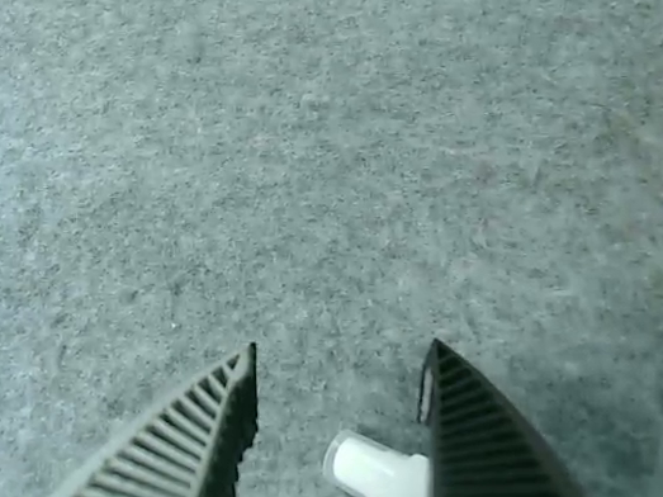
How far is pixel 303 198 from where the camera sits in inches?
10.05

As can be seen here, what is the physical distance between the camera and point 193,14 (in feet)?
1.132

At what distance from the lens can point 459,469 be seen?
92 mm

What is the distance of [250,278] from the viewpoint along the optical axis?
0.238 metres

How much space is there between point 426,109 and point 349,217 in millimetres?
68

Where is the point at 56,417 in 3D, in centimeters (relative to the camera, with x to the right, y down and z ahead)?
(-10.9, 6.7, 22.1)

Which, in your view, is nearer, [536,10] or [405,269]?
[405,269]

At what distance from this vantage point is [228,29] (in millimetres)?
331

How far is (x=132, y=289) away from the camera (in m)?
0.247

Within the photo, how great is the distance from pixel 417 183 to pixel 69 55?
0.237 m

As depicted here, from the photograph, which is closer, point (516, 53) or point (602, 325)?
point (602, 325)

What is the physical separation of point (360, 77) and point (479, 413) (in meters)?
0.218

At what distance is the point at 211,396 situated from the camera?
4.34 inches

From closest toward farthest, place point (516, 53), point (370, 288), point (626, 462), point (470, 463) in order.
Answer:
point (470, 463)
point (626, 462)
point (370, 288)
point (516, 53)

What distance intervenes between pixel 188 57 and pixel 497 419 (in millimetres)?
283

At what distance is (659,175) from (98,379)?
9.35 inches

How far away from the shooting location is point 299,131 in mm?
278

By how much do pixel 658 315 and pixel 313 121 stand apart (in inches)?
6.60

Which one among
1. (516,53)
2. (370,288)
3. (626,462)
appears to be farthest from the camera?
(516,53)

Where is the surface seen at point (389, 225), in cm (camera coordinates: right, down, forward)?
(2.4, -1.0, 24.0)

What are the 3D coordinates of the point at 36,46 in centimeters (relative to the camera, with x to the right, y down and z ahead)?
(-18.5, -12.7, 35.8)

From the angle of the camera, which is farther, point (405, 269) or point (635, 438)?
point (405, 269)

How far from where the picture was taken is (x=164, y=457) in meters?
0.092
